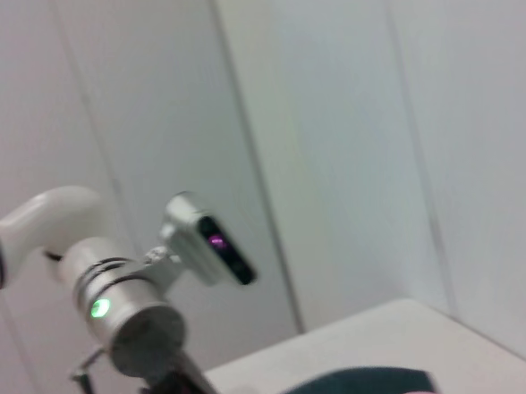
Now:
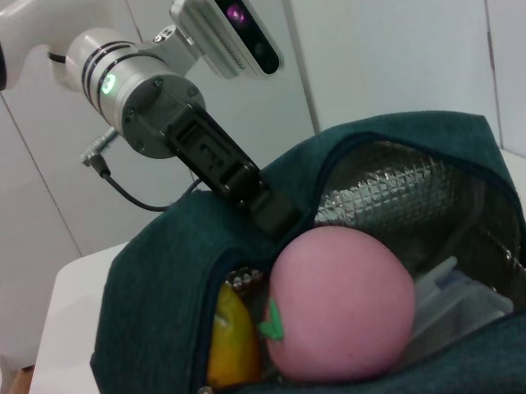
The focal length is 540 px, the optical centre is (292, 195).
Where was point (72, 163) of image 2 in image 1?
[40, 309]
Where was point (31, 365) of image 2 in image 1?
out of view
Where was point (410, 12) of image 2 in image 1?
[366, 192]
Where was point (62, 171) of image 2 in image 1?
[28, 318]
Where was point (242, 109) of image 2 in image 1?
hidden
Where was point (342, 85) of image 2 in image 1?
[308, 239]
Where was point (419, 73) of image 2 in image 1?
[377, 243]
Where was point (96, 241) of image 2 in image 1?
[56, 391]
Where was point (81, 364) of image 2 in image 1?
out of view
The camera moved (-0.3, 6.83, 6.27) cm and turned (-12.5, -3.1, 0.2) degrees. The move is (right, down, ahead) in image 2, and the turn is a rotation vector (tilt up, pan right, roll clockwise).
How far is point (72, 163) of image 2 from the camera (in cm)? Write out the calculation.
In image 1: (40, 309)
Lens distortion: small
Without the rotation = (40, 309) rotated by (12.5, 3.1, -0.2) degrees = (80, 189)
Parallax in y = 189 − 163 = 26 px
Pixels from centre = 189 − 195 = -6 px
Depth = (focal length × move down − pixels from centre × move ahead) / parallax = (540 × 6.83 − (-6) × 6.27) / 26 = (3688.2 − (-37.62)) / 26 = 3725.82 / 26 = 143.3 cm
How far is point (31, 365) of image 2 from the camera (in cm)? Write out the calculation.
In image 1: out of view, so can't triangulate
Depth by eye ≈ 170.7 cm
